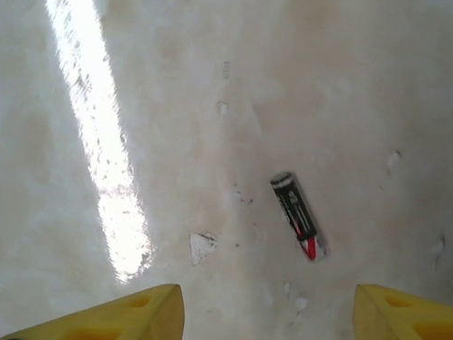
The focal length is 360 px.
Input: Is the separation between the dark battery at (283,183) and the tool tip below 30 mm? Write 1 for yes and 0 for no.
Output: 0
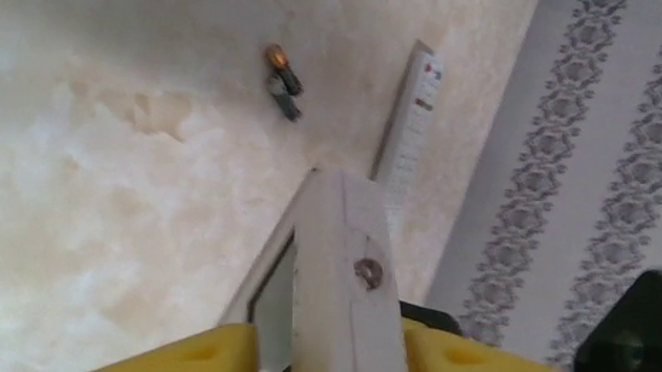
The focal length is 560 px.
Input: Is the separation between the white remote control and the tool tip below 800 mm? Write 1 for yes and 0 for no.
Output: 1
